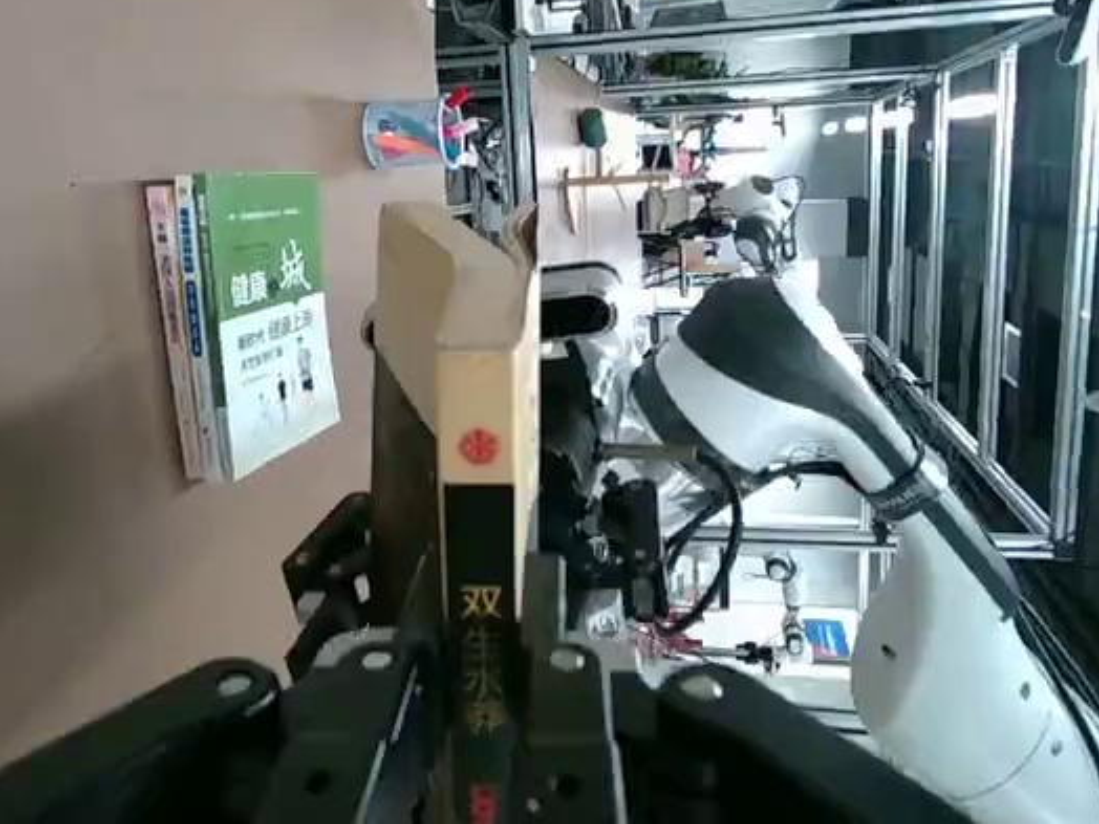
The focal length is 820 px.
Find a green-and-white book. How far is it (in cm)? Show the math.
Position in the image: (275, 399)
Edge pixels: (256, 174), (279, 454)
Span in pixels = √((279 - 256)² + (454 - 174)²) = 281 px
Actual span ≈ 23.7 cm
Distance from the camera = focal length · actual span / span in pixels = 820 · 23.7 / 281 = 69.2 cm
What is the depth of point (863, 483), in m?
0.43
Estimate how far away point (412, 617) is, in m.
0.12
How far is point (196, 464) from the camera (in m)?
0.64
